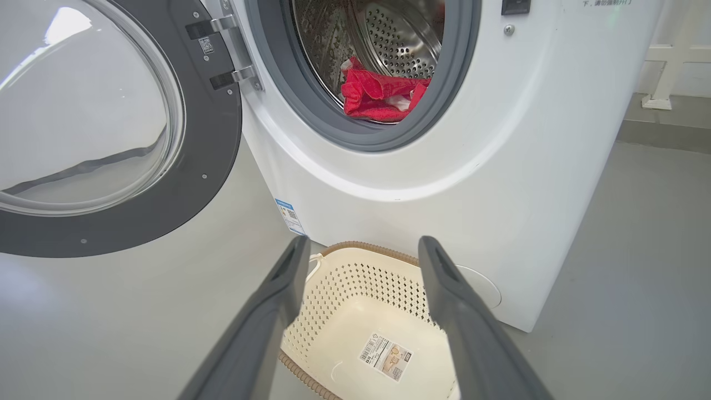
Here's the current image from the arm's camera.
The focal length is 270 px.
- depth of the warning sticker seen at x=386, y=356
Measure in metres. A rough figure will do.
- 0.42 metres
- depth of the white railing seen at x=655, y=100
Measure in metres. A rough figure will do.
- 0.67 metres
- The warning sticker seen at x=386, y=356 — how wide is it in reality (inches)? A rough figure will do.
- 2 inches
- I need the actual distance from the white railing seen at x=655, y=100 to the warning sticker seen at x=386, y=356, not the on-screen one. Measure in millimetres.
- 929 millimetres
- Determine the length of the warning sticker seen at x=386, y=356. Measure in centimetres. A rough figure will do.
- 7 centimetres
